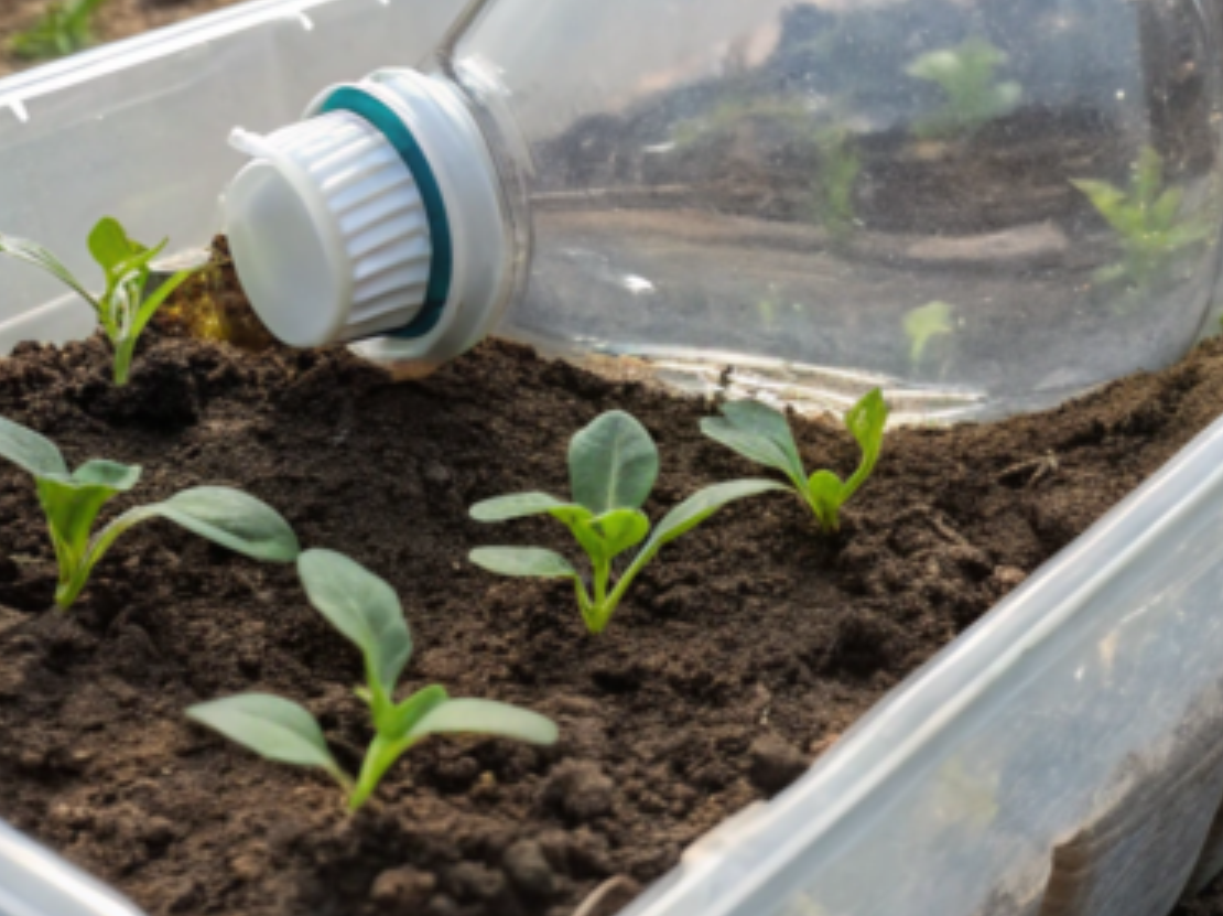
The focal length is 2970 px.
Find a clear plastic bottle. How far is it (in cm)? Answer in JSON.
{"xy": [1013, 4], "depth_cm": 47.0}
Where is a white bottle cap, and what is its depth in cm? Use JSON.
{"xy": [371, 219], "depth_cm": 42.7}
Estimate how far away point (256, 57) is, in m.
0.53
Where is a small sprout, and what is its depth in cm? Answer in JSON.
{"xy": [381, 696], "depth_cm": 36.2}
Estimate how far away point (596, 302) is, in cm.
47.7
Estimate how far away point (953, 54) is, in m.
0.47
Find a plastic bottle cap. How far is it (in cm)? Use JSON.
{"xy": [328, 229], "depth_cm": 42.4}
